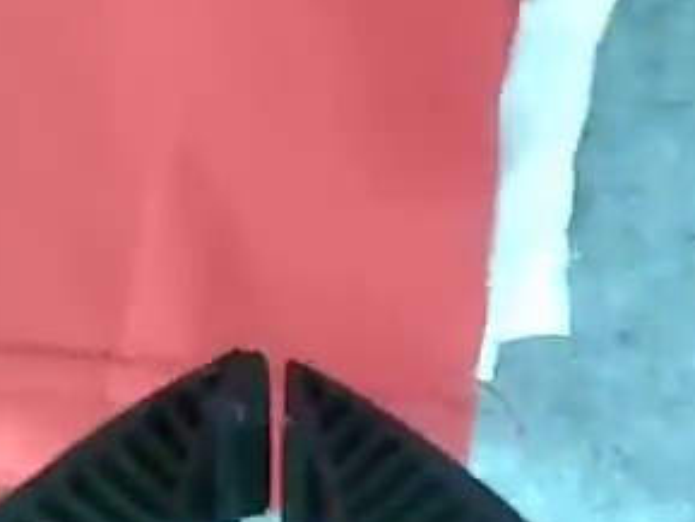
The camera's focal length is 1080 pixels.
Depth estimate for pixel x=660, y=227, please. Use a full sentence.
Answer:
Along the camera's viewing axis, pixel x=660, y=227 is 22.1 centimeters out.
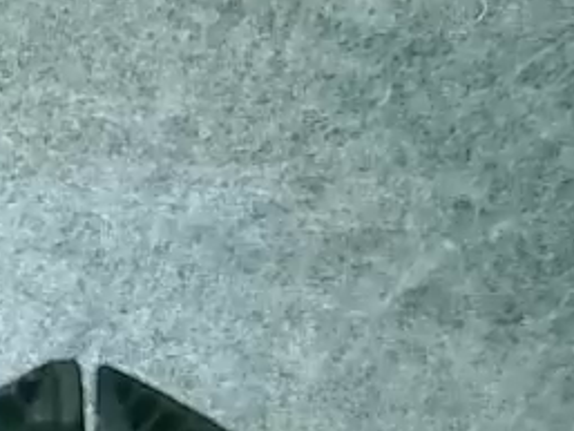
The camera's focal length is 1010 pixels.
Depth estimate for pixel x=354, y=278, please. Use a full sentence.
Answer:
Along the camera's viewing axis, pixel x=354, y=278 is 23.9 centimeters out.
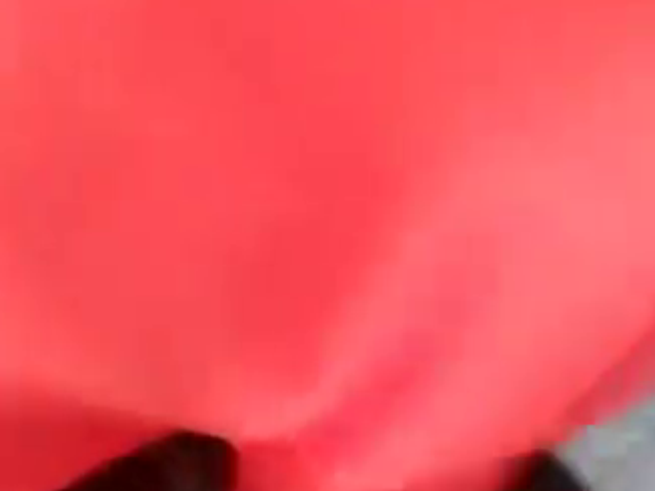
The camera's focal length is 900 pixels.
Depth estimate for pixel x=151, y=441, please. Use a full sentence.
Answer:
Along the camera's viewing axis, pixel x=151, y=441 is 12.3 centimeters out.
